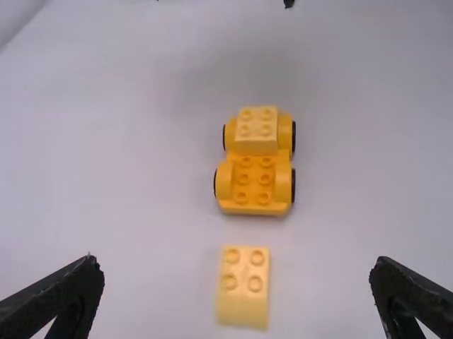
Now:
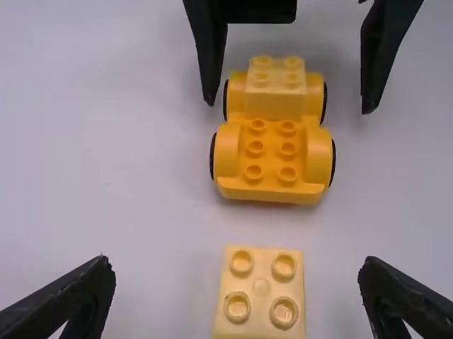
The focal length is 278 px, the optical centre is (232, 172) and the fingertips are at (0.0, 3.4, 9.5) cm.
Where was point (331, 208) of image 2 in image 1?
[297, 218]
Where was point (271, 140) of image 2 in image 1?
[254, 172]
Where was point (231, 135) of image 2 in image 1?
[227, 171]
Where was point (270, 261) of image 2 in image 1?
[249, 254]
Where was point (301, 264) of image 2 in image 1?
[267, 256]
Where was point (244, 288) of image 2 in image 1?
[234, 270]
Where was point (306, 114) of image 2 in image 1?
[280, 149]
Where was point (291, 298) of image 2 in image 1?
[260, 275]
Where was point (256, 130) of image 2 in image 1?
[244, 165]
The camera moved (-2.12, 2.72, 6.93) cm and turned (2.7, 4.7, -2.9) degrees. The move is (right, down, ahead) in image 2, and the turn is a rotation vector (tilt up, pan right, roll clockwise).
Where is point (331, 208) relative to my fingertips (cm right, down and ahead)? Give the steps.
In image 1: (297, 218)
Lens distortion: small
With the camera's turn undone = (297, 218) rotated by (-2.7, -4.7, 2.9) degrees = (271, 233)
Parallax in x = 271 - 331 = -60 px
Pixels from centre = 271 - 232 = 39 px
Depth = (focal length * move right - pixels from centre * move ahead) / parallax = (278 * (-2.12) - 39 * 6.93) / (-60) = (-589.36 - 270.27) / (-60) = -859.63 / (-60) = 14.3 cm
Right of the camera = (x - centre x) * depth / focal length = (331 - 232) * 14.3 / 278 = 5.1 cm
Down from the camera = (y - centre y) * depth / focal length = (208 - 172) * 14.3 / 278 = 1.9 cm
From the fingertips = (right, down, depth) - fingertips = (5.1, 1.9, 14.3) - (0.0, 3.4, 9.5) = (5.1, -1.5, 4.8) cm
Would the fingertips close on that exact spot? no
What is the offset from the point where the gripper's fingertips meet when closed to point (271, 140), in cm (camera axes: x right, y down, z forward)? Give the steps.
In image 1: (254, 172)
Lens distortion: small
With the camera's turn undone = (254, 172) rotated by (-2.7, -4.7, 2.9) degrees = (231, 186)
Parallax in y = 186 - 140 = 46 px
Pixels from centre = 186 - 172 = 14 px
Depth = (focal length * move down - pixels from centre * move ahead) / parallax = (278 * 2.72 - 14 * 6.93) / 46 = (756.16 - 97.02) / 46 = 659.14 / 46 = 14.3 cm
Right of the camera = (x - centre x) * depth / focal length = (271 - 232) * 14.3 / 278 = 2.0 cm
Down from the camera = (y - centre y) * depth / focal length = (140 - 172) * 14.3 / 278 = -1.6 cm
From the fingertips = (right, down, depth) - fingertips = (2.0, -1.6, 14.3) - (0.0, 3.4, 9.5) = (2.0, -5.0, 4.8) cm
Would the fingertips close on that exact spot? no
